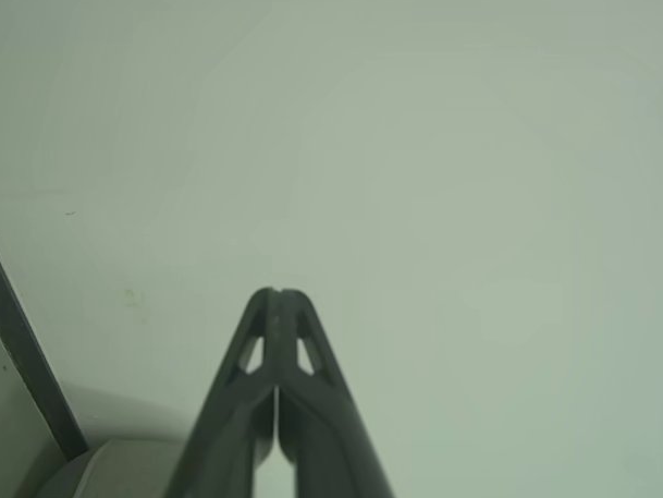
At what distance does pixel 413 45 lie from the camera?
20.69 inches

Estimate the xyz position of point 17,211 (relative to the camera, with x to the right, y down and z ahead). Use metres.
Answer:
(-0.373, -0.045, 0.595)

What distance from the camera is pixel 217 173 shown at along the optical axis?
581 mm

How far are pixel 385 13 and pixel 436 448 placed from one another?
0.60 meters

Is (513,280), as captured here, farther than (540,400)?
No

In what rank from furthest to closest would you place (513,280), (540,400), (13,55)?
(540,400), (513,280), (13,55)

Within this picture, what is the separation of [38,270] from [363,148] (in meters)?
0.43

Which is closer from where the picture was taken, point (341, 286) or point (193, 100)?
point (193, 100)

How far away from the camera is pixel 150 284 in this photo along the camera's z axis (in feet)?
2.12

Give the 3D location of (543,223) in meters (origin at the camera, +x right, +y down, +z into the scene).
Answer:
(0.237, -0.026, 0.616)

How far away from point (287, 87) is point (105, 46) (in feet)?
0.61

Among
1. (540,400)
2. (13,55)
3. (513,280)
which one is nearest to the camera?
(13,55)

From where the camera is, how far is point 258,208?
1.976 feet

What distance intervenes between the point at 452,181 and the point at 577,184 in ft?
0.43

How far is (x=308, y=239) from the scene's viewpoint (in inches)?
24.46

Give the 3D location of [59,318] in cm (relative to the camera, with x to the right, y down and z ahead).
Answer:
(-36.5, 9.4, 66.9)

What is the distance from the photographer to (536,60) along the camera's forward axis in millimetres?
533

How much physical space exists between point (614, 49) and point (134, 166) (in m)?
0.49

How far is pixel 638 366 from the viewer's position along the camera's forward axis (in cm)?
71.0

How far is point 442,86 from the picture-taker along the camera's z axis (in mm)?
544

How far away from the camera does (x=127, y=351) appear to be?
0.70 meters

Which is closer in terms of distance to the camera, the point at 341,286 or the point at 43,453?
the point at 341,286

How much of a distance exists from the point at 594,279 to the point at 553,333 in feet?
0.29
